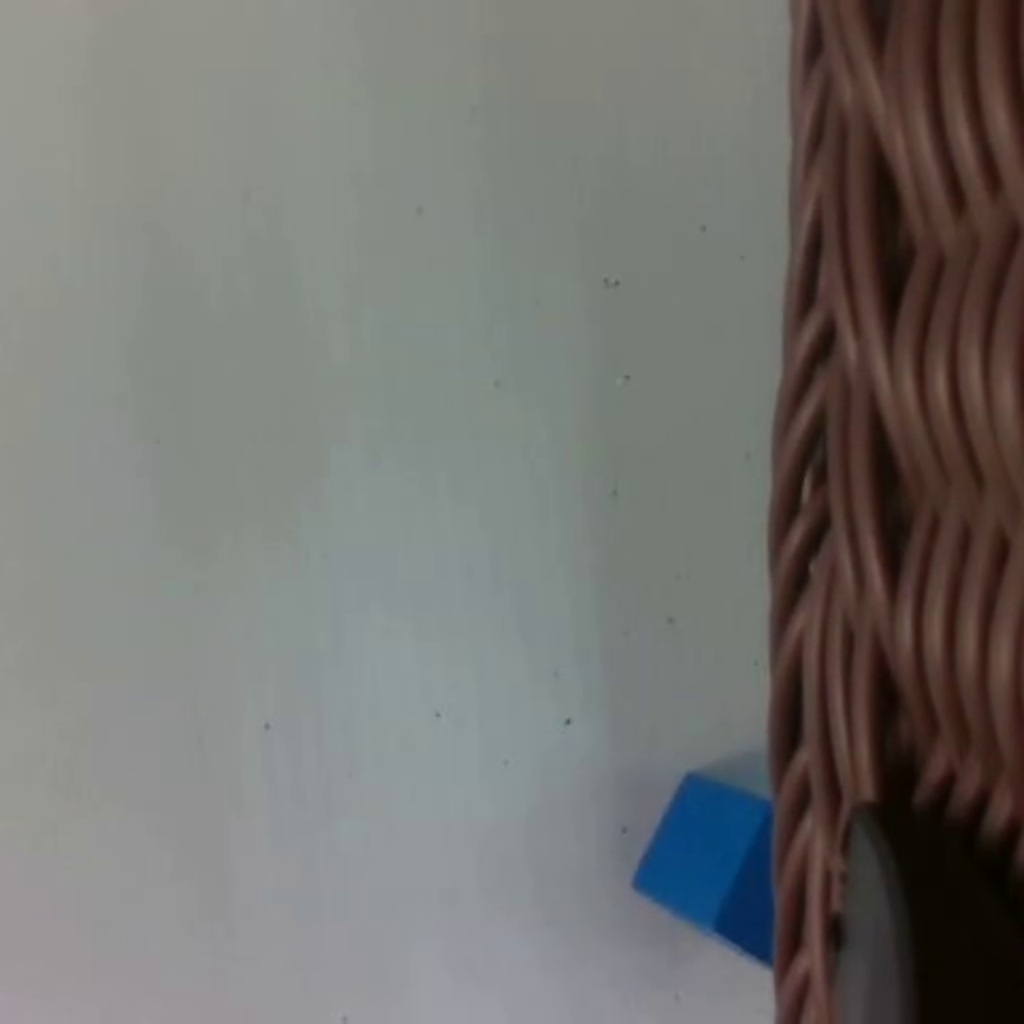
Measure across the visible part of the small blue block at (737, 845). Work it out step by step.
Physical size ≈ 2.9 cm
Edge pixels: (697, 926), (761, 798)
Size in pixels = √((761 - 697)² + (926 - 798)²) = 143 px
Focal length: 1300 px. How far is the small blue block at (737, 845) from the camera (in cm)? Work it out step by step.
Distance = focal length · physical size / size in pixels = 1300 · 2.9 / 143 = 26.4 cm
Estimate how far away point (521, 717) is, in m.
0.266
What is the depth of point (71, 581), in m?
0.222
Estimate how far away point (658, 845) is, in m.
0.282
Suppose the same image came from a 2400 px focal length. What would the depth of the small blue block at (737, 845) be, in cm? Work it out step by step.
Distance = focal length · physical size / size in pixels = 2400 · 2.9 / 143 = 48.7 cm
